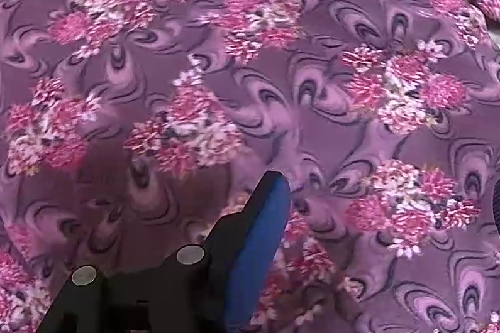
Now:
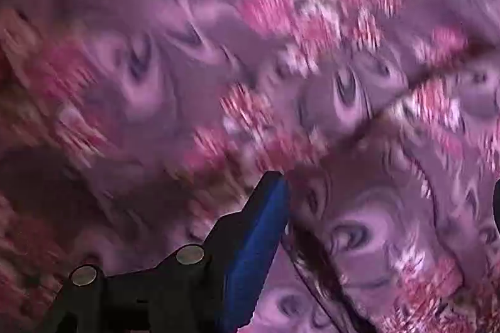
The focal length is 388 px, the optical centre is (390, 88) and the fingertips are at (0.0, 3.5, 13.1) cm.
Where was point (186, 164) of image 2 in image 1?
[6, 128]
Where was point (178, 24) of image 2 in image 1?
[11, 52]
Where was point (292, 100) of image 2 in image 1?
[76, 76]
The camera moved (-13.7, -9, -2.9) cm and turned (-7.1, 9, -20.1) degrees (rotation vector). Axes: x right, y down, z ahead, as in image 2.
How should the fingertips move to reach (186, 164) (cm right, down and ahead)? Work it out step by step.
Same point in image 1: (6, 128)
Lens distortion: too large to triangulate
Estimated depth: about 11.9 cm
Right of the camera: about -7.1 cm
Down from the camera: about 2.6 cm
From the fingertips = (right, down, depth) - fingertips = (-7.1, 2.6, 11.9) - (0.0, 3.5, 13.1) = (-7.1, -0.9, -1.2) cm
Between the fingers? no
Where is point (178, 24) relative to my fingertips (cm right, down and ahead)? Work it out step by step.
Same point in image 1: (11, 52)
Lens distortion: too large to triangulate
Estimated depth: about 12.8 cm
Right of the camera: about -7.9 cm
Down from the camera: about -2.4 cm
From the fingertips = (right, down, depth) - fingertips = (-7.9, -2.4, 12.8) - (0.0, 3.5, 13.1) = (-7.9, -5.9, -0.3) cm
Between the fingers? no
